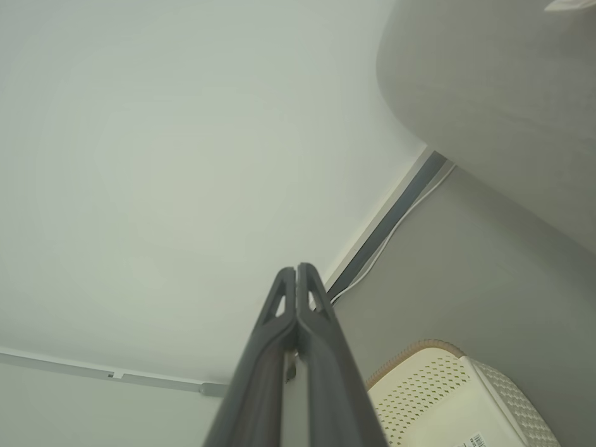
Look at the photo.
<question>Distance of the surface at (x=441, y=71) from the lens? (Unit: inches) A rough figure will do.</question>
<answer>11 inches.</answer>
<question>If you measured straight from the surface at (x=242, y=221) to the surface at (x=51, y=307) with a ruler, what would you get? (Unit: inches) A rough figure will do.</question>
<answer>21 inches.</answer>
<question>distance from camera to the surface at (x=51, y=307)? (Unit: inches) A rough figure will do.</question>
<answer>29 inches.</answer>
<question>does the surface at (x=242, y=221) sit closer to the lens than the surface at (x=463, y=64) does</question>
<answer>No.</answer>
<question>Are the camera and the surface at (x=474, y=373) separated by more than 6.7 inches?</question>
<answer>Yes.</answer>
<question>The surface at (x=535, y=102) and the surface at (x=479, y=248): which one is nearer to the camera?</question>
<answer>The surface at (x=535, y=102).</answer>
